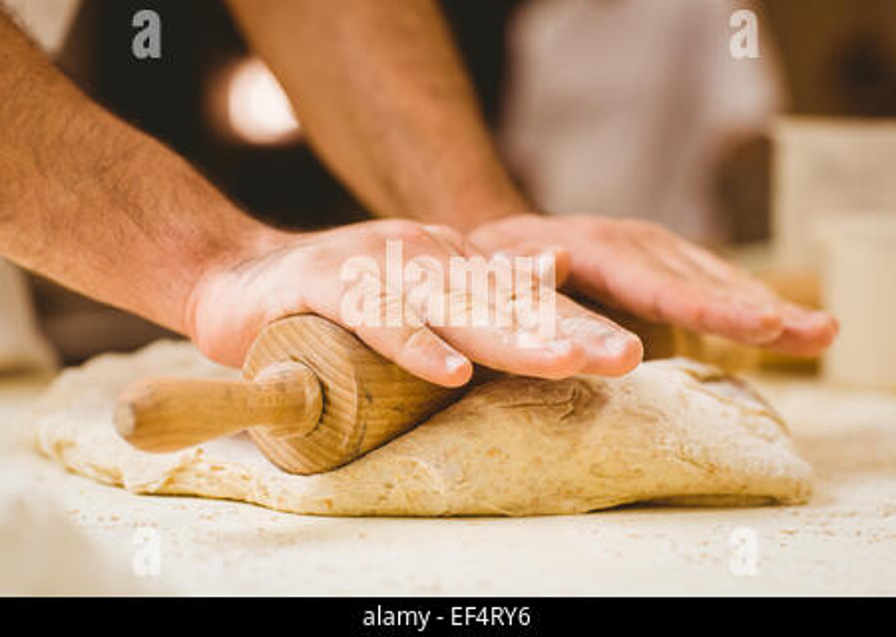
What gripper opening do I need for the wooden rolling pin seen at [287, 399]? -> That'd be about 62 millimetres.
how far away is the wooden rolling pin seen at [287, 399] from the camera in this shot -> I'd say 649 millimetres.
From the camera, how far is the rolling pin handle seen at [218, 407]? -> About 624 millimetres from the camera.
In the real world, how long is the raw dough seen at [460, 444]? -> Somewhere around 328 millimetres.
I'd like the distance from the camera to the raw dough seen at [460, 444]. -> Roughly 684 millimetres from the viewpoint.
